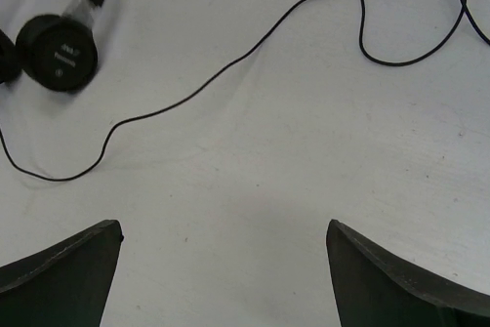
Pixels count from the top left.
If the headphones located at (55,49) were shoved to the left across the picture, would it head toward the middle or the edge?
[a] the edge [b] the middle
[a]
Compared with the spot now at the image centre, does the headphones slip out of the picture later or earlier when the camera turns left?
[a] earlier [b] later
[b]
